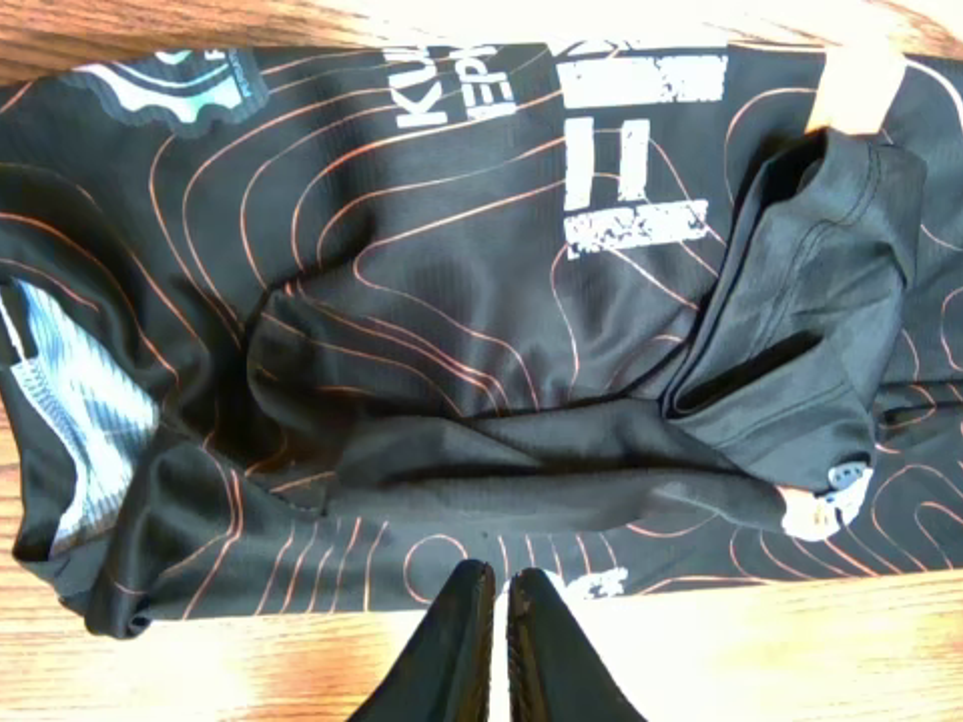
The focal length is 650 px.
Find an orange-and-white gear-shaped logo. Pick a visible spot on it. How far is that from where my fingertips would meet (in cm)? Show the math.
Where the fingertips would meet: at (499, 593), depth ≈ 9.5 cm
Orange-and-white gear-shaped logo: at (189, 89), depth ≈ 15.6 cm
Ahead = object depth - fingertip depth = 15.6 - 9.5 = 6.1 cm
Right of the fingertips ≈ -7.5 cm
Down from the fingertips ≈ -10.0 cm
Distance = √(ahead² + right² + down²) = √(6.1² + (-7.5)² + (-10.0)²) = 13.9 cm
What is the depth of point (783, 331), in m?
0.212
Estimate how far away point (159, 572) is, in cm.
19.9
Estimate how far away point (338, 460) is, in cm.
18.4
